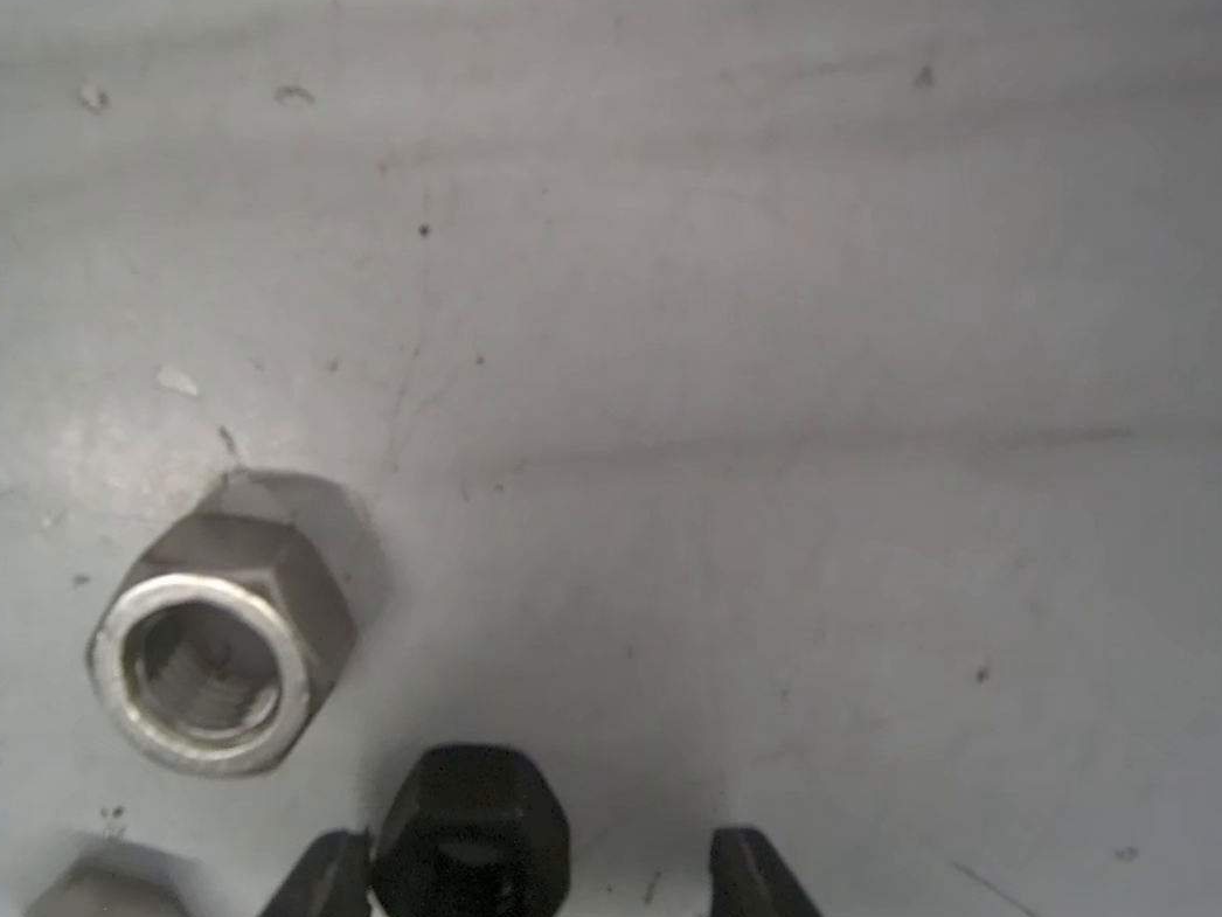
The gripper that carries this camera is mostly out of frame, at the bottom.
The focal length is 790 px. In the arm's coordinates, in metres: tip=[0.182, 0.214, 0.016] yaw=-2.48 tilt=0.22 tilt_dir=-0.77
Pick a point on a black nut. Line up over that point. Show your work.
Black nut: at (473, 852)
Spot straight below the gripper: (545, 873)
Error right in the picture ≈ -0.008 m
Error up in the picture ≈ 0.006 m
Picture right, in the arm's axes = (cos(yaw), sin(yaw)) = (cos(-2.48), sin(-2.48)) = (-0.789, -0.614)
Picture up, in the arm's axes = (-sin(yaw), cos(yaw)) = (0.614, -0.789)
Move = error right · picture right + error up · picture up = -0.008 · (-0.789, -0.614) + 0.006 · (0.614, -0.789) = (0.010, 0.000) m
Target = tip + move = (0.182, 0.214) + (0.010, 0.000) = (0.192, 0.214) m
Length of the move = √(0.010² + 0.000²) = 0.010 m
Lined up already (within 0.02 m)? 0.010 < 0.02, so yes
